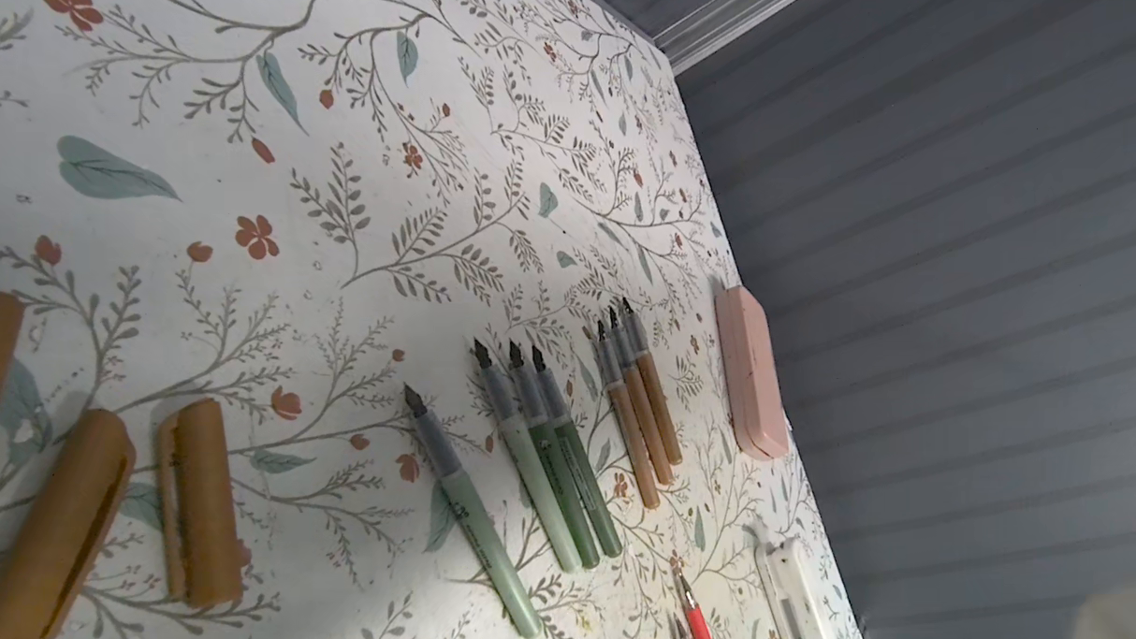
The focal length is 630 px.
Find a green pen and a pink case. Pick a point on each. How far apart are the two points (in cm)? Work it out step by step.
Green pen: pixel (455, 484), depth ≈ 27.0 cm
Pink case: pixel (760, 425), depth ≈ 58.0 cm
Offset in the image plane ≈ 20.3 cm
Depth offset = 58.0 − 27.0 = 31.0 cm
Distance = √(offset in the image plane² + depth offset²) = √(20.3² + 31.0²) = 37.1 cm
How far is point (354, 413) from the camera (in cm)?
24.7
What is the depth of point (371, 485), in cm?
24.4
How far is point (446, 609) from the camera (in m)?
0.26
